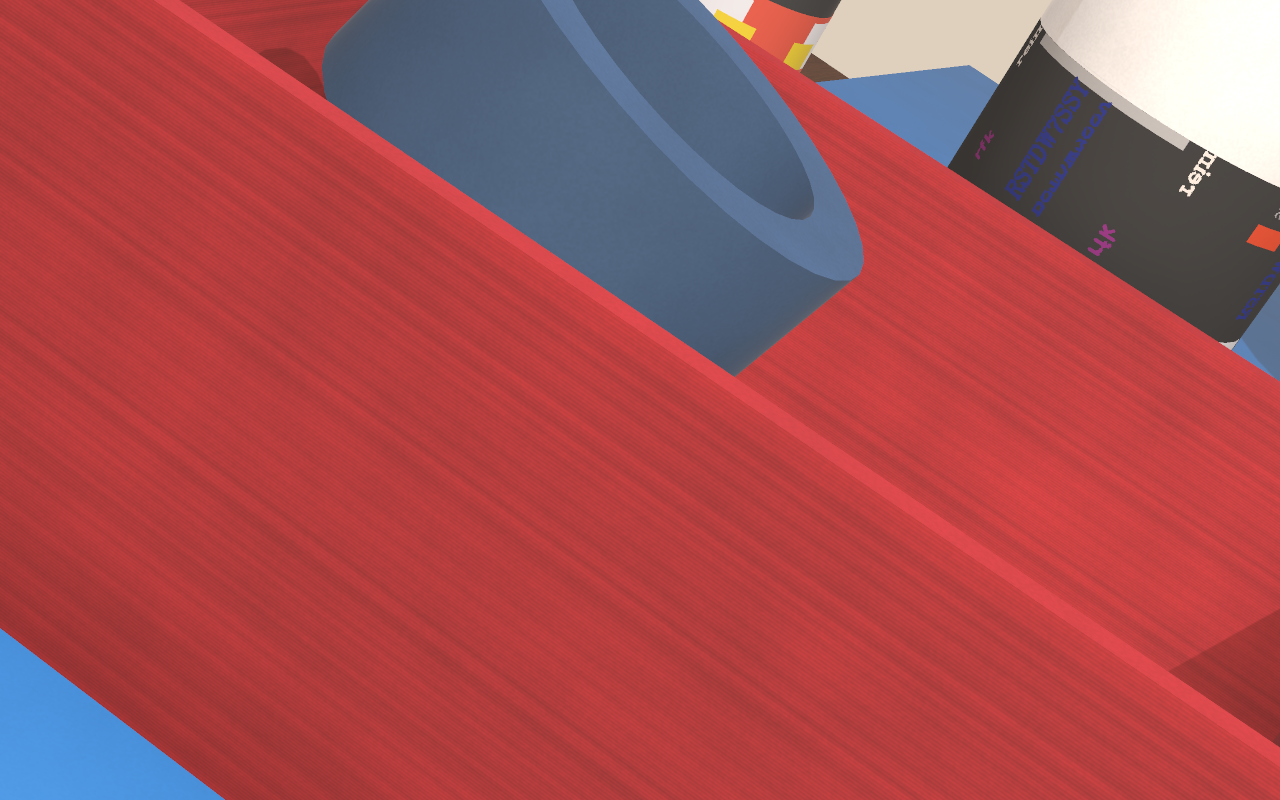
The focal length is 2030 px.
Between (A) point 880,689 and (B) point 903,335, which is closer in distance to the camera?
(A) point 880,689

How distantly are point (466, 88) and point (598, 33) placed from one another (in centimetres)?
8.1

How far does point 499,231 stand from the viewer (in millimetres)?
319

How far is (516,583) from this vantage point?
0.332m

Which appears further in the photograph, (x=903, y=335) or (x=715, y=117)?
(x=903, y=335)

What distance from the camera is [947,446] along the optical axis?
0.503 m

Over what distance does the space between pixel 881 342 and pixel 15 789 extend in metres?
0.244

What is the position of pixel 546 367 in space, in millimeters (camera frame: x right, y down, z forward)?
(-15, -5, 320)

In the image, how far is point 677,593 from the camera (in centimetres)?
32.1

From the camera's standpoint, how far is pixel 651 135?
1.170ft

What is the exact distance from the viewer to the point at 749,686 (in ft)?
1.053

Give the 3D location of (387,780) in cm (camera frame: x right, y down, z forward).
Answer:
(-4.4, 6.6, 35.0)

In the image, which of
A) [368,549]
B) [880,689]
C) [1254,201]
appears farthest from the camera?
[1254,201]

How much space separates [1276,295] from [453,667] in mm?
883

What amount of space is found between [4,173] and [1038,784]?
7.85 inches

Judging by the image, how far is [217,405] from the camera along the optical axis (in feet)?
1.129

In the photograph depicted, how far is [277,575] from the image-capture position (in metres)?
0.348

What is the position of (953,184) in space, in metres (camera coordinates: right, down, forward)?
(0.075, -0.052, 0.487)

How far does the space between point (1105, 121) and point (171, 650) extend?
256 mm

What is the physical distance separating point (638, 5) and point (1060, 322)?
0.428 ft

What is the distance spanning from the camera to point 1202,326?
1.647 ft

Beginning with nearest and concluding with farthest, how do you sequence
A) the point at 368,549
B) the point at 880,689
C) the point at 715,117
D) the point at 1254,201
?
the point at 880,689 < the point at 368,549 < the point at 715,117 < the point at 1254,201

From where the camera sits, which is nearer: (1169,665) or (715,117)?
(715,117)
